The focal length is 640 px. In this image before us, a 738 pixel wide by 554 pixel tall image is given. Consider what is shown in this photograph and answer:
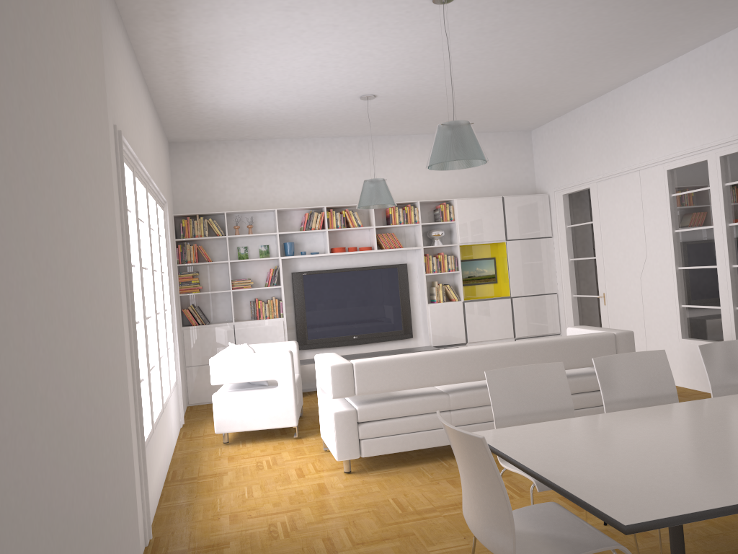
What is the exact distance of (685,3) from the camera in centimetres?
523

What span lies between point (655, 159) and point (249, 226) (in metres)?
5.07

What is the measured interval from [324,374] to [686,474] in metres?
3.18

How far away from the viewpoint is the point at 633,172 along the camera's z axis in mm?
7520

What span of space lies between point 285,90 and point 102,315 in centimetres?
505

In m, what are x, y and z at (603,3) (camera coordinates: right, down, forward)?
(1.87, -2.07, 5.09)

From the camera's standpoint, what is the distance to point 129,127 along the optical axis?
458 cm

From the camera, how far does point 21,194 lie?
1309mm

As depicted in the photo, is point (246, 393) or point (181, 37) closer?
point (181, 37)

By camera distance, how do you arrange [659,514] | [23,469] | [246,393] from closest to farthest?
[23,469]
[659,514]
[246,393]

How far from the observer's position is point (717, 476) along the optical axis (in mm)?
2186

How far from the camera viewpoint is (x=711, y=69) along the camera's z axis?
20.5 feet

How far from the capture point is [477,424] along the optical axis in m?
5.06

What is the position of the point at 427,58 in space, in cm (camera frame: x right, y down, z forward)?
(55, -194, 607)

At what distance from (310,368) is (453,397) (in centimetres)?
415

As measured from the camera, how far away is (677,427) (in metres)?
2.83

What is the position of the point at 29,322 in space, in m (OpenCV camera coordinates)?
(-0.69, 0.12, 1.30)

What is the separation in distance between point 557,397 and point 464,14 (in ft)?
10.3

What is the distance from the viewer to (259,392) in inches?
237

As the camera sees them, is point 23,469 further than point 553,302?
No

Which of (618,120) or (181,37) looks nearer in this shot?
(181,37)

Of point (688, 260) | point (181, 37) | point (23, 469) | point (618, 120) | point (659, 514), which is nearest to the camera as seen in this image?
point (23, 469)

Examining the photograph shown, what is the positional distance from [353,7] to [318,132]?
159 inches
